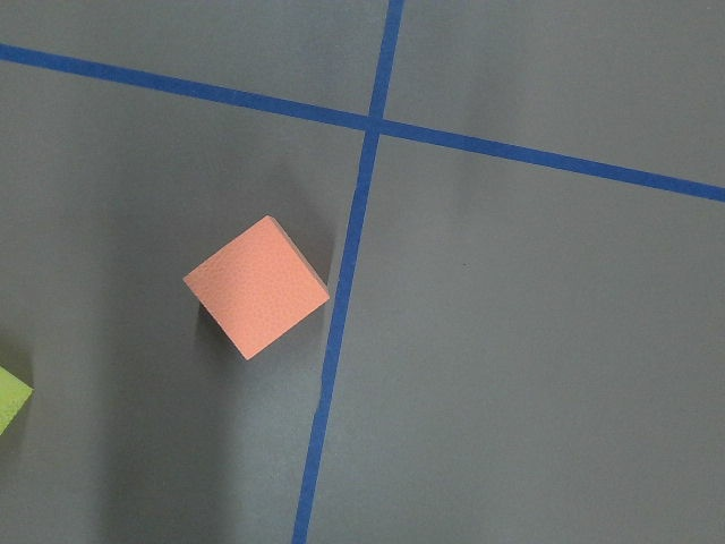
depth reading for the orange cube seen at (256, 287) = 30.0 cm
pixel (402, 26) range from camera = 35.6 cm
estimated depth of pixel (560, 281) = 37.8 cm
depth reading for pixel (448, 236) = 36.9 cm
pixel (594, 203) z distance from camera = 37.6 cm
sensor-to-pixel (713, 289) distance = 38.8 cm
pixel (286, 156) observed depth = 35.6 cm
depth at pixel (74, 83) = 34.1 cm
